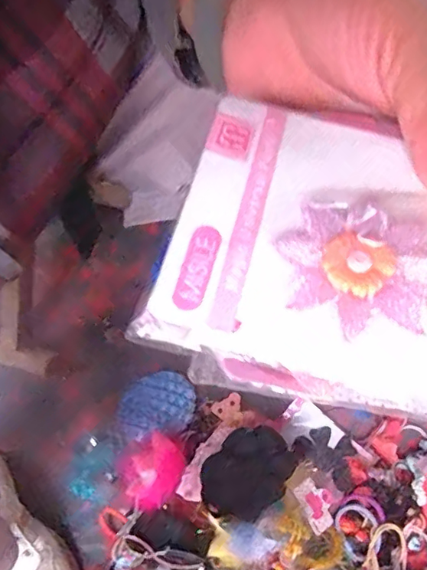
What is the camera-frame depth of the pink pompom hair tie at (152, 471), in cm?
58.1
